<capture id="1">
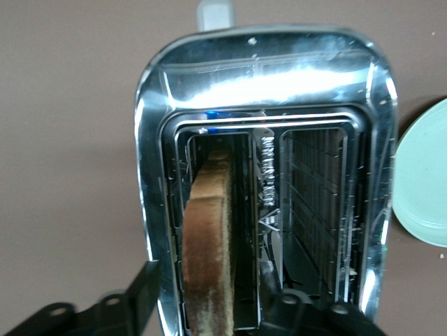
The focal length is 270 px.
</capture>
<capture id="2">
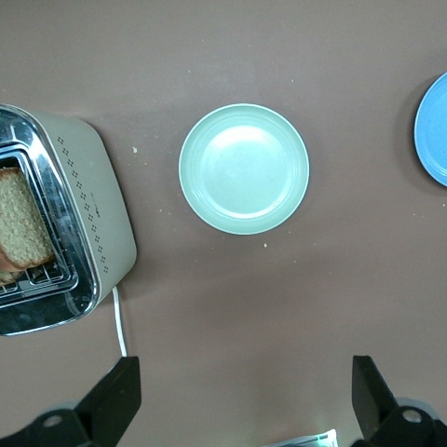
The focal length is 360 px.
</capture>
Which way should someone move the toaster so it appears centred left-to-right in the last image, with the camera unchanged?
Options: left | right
right
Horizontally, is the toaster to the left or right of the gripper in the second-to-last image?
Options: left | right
right
